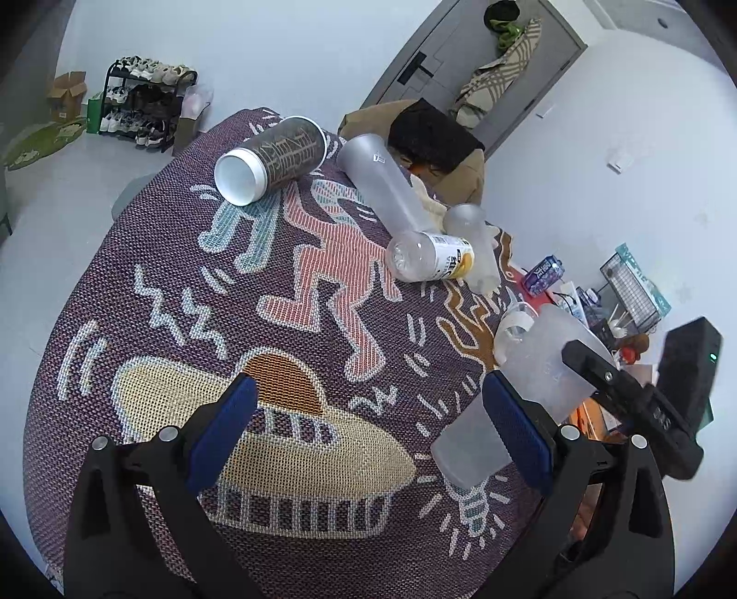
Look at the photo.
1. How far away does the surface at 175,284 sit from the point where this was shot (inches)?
7.3 inches.
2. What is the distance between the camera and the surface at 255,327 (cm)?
21.1 centimeters.
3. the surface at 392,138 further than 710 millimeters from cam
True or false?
True.
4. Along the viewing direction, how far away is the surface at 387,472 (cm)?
19.4 centimeters.
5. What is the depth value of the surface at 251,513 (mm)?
127 millimeters.
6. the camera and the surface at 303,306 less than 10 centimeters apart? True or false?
False.
